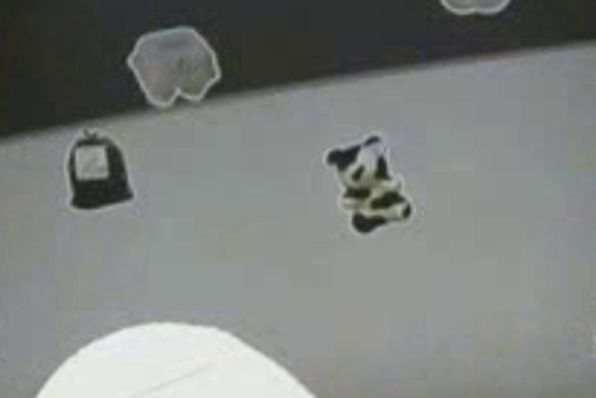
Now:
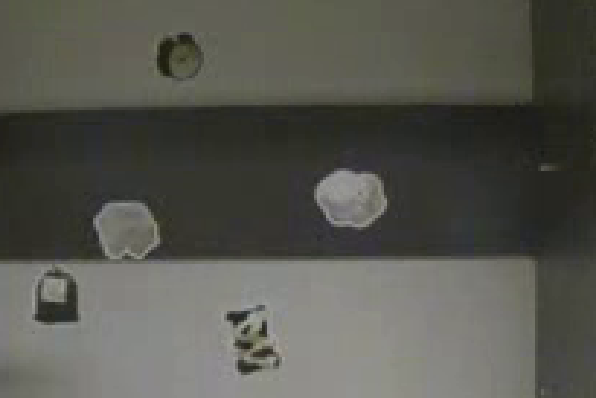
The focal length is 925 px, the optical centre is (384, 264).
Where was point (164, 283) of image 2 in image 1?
[236, 127]
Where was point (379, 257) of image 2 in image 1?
[521, 50]
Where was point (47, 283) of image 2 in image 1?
[81, 154]
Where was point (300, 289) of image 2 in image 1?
[422, 107]
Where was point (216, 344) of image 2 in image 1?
[321, 198]
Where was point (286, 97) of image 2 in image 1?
out of view
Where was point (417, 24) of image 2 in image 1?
out of view
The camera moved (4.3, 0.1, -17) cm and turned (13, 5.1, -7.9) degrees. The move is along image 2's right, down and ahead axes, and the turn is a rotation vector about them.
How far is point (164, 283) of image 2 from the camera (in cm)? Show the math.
Match in image 1: (236, 127)
Lens distortion: too large to triangulate
Estimated depth ≈ 64.9 cm
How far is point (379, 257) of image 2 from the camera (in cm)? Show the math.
Match in image 1: (521, 50)
Lens distortion: too large to triangulate
Estimated depth ≈ 65.8 cm
